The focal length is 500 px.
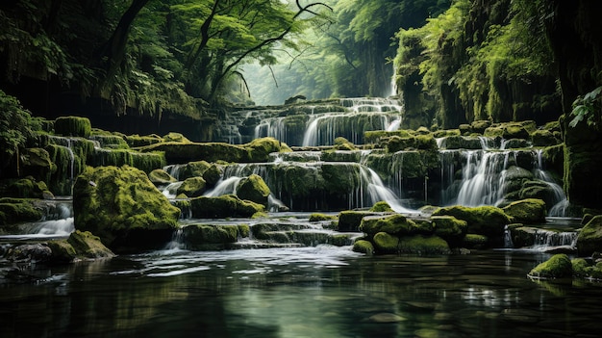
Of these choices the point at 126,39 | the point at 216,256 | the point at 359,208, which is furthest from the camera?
the point at 126,39

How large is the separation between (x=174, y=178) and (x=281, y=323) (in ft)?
52.0

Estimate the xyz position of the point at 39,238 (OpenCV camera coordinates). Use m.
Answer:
(-5.54, 1.47, 10.52)

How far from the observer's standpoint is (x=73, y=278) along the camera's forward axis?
6566mm

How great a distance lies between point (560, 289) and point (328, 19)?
25.7 m

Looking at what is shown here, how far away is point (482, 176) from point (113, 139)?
14739 mm

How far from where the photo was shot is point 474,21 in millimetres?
23109

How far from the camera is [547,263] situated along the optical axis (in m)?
6.58

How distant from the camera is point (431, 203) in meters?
18.1

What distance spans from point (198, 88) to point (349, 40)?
917 inches

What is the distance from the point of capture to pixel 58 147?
663 inches

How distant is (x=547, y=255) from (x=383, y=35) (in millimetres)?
39350

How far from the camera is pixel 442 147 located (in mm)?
19844

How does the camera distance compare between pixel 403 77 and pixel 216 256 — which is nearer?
pixel 216 256

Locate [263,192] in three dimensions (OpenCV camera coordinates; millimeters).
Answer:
(-1229, 766, 16469)

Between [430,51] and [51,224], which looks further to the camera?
[430,51]

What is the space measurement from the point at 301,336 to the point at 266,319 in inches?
26.2

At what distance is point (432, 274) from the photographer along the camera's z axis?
683cm

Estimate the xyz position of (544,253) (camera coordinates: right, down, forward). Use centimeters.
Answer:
(450, 156, 916)

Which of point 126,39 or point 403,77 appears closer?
point 126,39

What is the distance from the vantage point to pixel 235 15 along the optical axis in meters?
30.5

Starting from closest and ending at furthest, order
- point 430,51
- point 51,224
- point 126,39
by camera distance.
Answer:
point 51,224, point 126,39, point 430,51

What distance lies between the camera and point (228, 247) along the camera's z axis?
1041 cm
